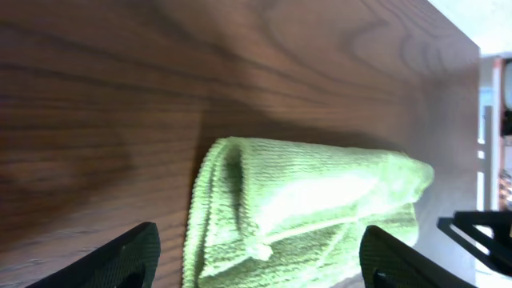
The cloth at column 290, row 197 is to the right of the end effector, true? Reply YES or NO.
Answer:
YES
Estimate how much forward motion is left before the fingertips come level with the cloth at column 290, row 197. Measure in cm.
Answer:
5.2
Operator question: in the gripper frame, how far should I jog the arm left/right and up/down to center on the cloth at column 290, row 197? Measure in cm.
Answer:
right 2.0, down 2.2
